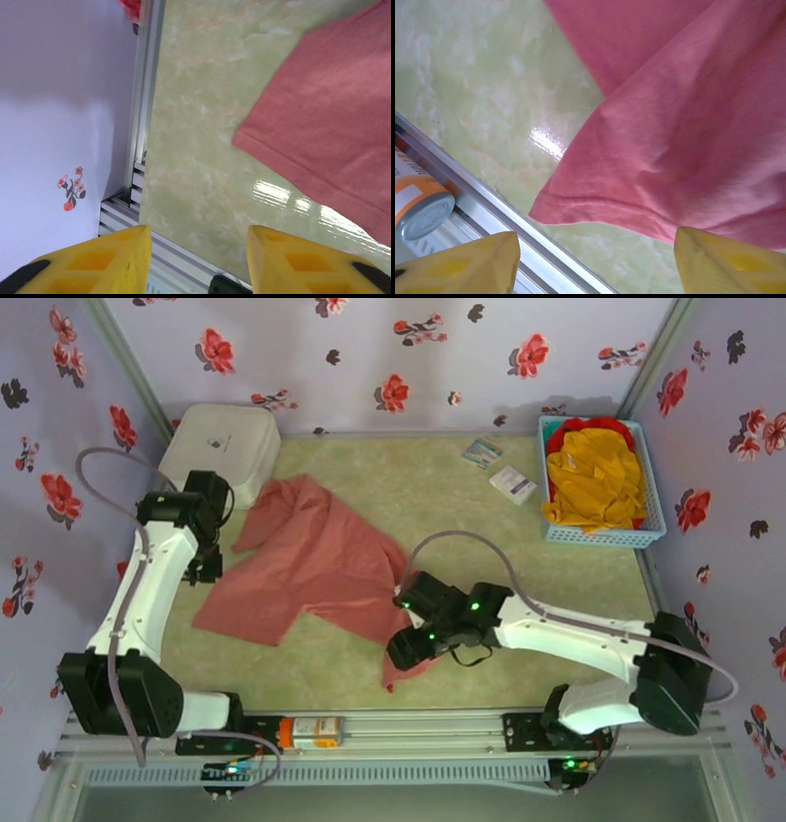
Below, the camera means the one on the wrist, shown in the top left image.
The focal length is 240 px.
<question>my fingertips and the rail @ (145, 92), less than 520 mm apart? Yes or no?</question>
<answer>yes</answer>
